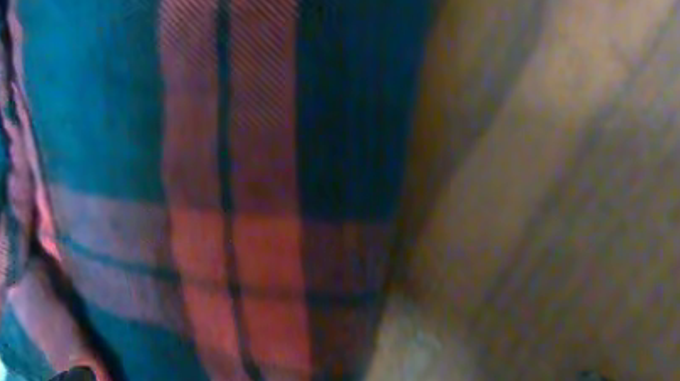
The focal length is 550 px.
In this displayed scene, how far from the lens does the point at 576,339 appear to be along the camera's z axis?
94mm

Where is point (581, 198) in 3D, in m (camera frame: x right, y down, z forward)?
(0.041, 0.001, 0.094)

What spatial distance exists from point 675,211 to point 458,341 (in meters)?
0.04

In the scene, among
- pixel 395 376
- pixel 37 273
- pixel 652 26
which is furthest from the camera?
pixel 37 273

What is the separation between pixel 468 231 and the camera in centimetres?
10.4

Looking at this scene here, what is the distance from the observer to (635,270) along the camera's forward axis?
8.9cm

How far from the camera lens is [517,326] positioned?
0.10 m

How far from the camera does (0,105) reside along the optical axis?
0.14 meters

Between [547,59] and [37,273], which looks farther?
[37,273]

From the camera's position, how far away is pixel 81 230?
0.398 ft

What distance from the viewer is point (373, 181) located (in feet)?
0.33

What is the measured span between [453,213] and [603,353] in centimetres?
3.5

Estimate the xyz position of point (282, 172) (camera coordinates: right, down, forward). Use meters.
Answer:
(-0.010, -0.003, 0.099)

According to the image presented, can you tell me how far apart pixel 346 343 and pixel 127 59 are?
2.75 inches

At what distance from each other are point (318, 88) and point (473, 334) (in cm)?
5.5

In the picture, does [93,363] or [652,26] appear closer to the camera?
[652,26]

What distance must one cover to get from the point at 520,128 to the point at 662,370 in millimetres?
46

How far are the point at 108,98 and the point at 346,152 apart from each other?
2.00 inches

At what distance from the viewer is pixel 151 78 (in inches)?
4.12

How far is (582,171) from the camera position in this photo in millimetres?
93

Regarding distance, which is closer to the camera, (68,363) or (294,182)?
(294,182)

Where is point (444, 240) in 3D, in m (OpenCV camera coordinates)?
(0.020, 0.010, 0.107)

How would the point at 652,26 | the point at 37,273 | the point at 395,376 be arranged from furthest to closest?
the point at 37,273, the point at 395,376, the point at 652,26
